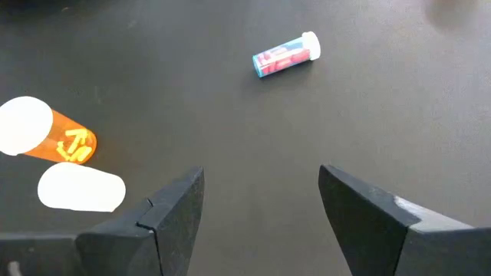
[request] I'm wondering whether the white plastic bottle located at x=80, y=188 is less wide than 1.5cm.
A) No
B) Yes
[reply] A
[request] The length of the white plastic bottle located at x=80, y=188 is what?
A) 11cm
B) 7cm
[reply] B
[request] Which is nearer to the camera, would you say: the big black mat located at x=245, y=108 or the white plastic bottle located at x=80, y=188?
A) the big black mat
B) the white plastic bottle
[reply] B
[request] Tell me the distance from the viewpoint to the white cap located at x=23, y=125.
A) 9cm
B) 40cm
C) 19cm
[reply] C
